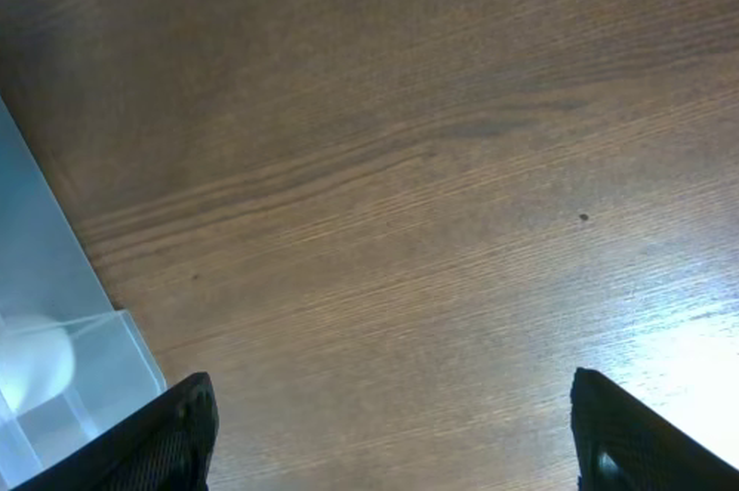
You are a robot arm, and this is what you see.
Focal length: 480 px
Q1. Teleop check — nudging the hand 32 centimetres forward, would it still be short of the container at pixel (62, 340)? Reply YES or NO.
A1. NO

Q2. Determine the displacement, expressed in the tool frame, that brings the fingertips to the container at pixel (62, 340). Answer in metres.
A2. You'd move 0.227 metres to the left, 0.144 metres down and 0.198 metres forward.

